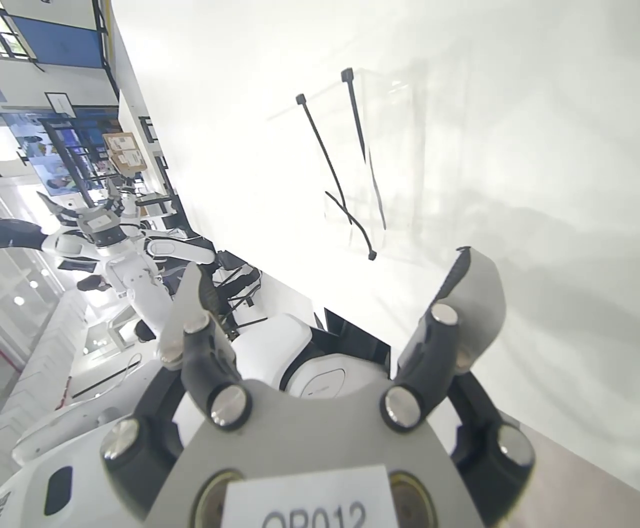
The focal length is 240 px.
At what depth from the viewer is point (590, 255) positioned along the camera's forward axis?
0.097 metres

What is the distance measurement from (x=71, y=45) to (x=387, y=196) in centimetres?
538.0

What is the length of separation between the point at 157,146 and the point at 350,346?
1.718m

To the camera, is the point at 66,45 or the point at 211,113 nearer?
the point at 211,113

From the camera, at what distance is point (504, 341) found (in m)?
0.135

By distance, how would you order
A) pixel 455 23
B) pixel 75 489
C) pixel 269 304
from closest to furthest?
pixel 455 23, pixel 75 489, pixel 269 304

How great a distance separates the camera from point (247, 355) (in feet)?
1.714

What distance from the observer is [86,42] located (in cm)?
306.9

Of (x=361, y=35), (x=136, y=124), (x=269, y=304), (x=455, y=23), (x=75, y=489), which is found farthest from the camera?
(x=269, y=304)

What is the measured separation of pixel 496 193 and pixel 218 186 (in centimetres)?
43.4

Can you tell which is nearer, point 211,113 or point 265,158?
point 265,158

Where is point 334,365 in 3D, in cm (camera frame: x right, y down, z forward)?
(2.8, 30.2, 59.1)

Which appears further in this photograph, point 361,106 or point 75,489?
point 75,489

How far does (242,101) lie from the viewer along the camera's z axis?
26.1 centimetres

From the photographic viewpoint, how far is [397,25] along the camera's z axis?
4.76 inches

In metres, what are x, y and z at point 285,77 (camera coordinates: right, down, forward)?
(-0.034, -0.152, 0.197)

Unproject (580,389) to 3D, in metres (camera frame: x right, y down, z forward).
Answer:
(0.132, 0.072, 0.116)

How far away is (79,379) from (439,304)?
6.881m

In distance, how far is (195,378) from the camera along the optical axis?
0.068 m

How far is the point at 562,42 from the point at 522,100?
0.064 ft

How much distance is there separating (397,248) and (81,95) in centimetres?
583.7

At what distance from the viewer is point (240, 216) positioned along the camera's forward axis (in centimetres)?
38.7

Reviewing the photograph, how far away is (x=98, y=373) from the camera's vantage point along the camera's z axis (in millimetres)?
4447
